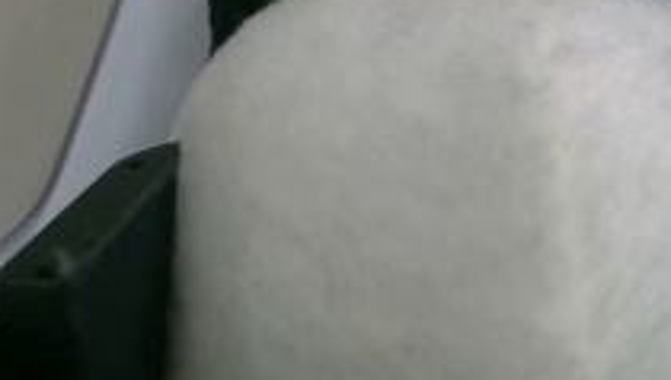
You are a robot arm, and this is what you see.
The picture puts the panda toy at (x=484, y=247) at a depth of 7 centimeters.
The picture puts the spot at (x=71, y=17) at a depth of 21 centimeters.
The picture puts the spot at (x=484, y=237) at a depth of 7 centimeters.
